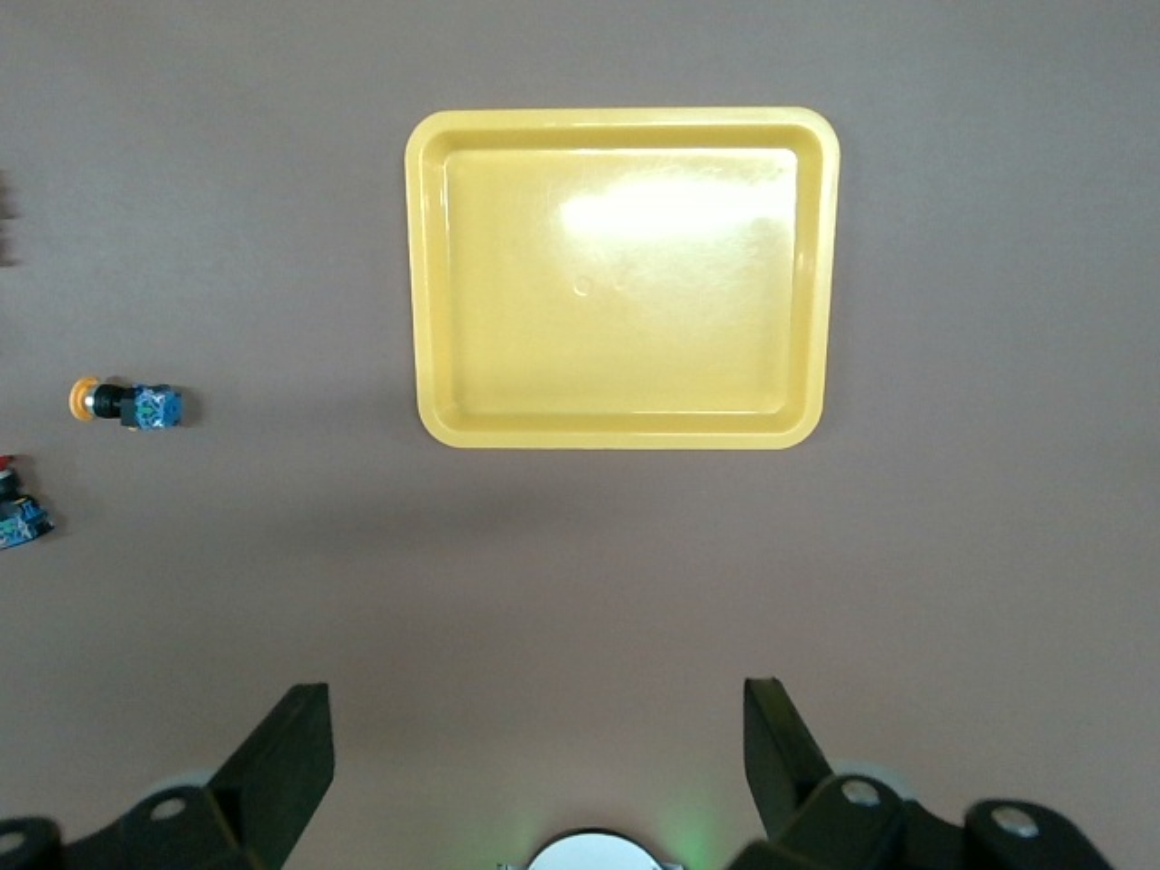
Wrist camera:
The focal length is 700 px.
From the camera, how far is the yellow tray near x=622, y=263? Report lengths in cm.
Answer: 57.5
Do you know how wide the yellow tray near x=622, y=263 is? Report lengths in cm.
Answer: 33.0
